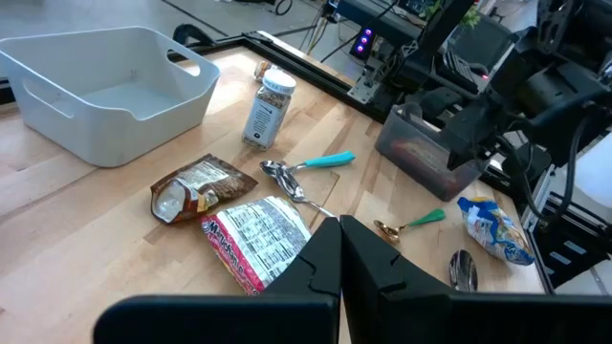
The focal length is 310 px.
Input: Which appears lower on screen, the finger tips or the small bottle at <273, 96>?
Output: the finger tips
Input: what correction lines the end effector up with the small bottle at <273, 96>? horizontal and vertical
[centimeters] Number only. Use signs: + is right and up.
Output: (-5.9, 1.4)
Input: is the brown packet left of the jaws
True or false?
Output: true
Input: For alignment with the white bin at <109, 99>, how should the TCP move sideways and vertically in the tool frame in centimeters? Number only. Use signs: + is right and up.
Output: (-27.7, 1.0)
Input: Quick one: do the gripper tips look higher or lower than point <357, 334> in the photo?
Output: higher
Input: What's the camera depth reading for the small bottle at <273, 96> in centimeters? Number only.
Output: 40.9
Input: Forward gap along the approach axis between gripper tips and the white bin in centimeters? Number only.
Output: 32.1
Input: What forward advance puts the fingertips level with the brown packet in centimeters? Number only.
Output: 22.9
